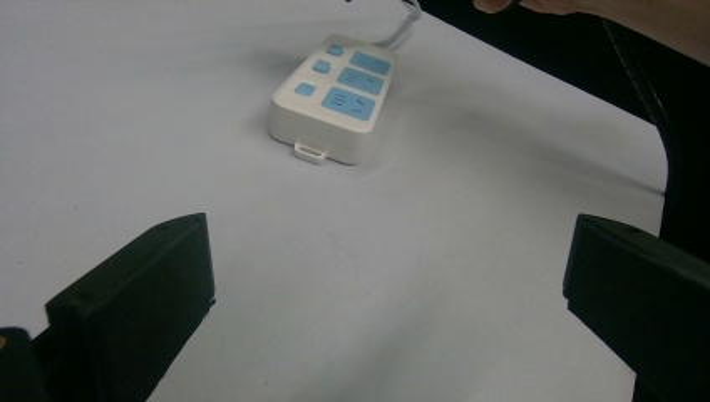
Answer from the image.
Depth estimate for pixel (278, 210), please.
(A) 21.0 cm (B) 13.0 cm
(A)
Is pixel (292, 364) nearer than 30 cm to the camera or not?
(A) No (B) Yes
(B)
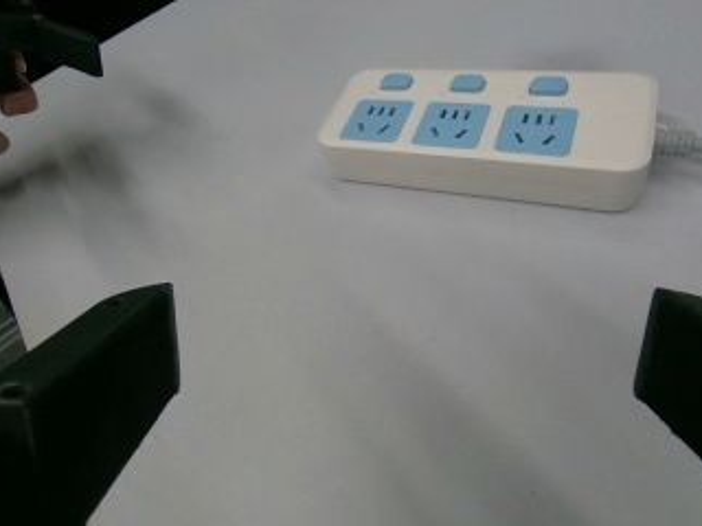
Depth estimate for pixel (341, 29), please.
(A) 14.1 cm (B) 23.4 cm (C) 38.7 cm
(C)
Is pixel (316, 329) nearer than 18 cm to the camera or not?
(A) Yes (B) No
(B)
